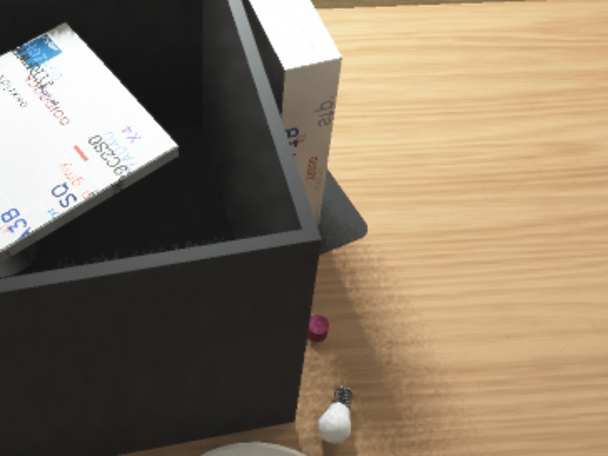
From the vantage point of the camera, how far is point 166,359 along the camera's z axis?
2.089 ft

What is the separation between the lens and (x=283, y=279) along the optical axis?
1.962 ft

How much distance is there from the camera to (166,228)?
2.759 feet

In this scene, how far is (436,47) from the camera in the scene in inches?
39.26

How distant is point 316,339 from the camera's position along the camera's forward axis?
31.06 inches

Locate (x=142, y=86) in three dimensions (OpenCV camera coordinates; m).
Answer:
(-0.134, -0.118, 0.853)

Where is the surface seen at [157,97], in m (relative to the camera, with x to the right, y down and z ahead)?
(-0.124, -0.110, 0.869)

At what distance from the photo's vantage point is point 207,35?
802 millimetres

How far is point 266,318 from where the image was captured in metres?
0.63

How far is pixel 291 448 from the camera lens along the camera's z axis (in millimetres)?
739

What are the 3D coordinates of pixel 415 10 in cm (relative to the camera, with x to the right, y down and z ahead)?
(10.9, -21.4, 102.7)

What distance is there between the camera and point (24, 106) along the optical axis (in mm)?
702
